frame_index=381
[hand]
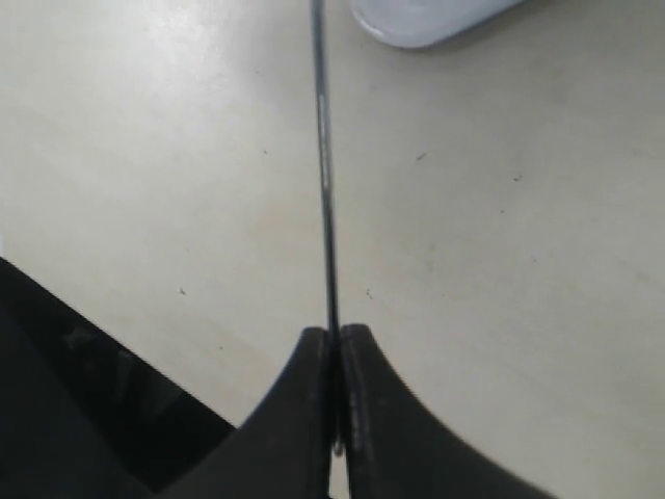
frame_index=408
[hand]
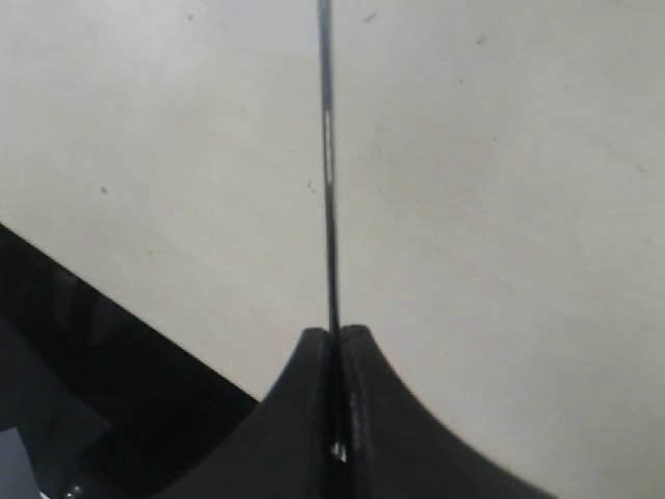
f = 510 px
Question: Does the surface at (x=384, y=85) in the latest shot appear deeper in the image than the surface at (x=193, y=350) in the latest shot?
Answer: nope

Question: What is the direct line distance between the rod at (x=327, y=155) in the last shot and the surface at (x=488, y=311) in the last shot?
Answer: ~3.3 inches

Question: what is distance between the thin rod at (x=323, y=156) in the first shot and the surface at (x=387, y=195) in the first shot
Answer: ~1.4 inches

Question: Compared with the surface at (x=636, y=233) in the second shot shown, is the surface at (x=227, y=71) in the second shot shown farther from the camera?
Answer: yep

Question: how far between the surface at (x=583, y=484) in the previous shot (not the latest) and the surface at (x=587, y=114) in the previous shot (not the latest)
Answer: ~5.4 inches

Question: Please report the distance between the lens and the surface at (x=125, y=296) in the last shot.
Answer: ~9.9 inches

